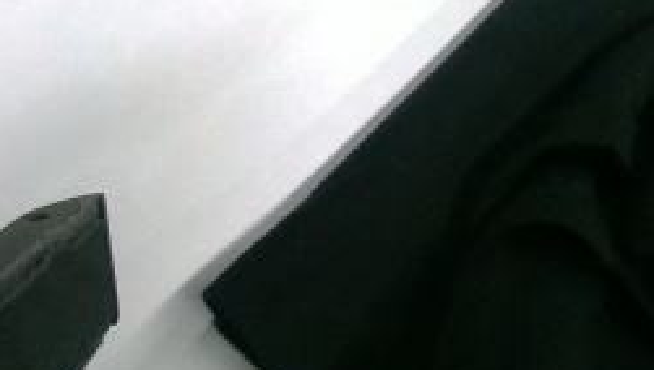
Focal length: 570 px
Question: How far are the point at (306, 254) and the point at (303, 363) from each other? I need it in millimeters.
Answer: 23 millimeters

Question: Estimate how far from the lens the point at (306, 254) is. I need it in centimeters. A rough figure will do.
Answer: 12 centimeters

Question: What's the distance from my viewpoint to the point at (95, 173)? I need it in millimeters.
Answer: 131 millimeters

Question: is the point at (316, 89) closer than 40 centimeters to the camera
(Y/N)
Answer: Y

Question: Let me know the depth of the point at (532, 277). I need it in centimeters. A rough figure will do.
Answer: 13 centimeters

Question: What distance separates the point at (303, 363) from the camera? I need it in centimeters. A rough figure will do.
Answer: 12 centimeters

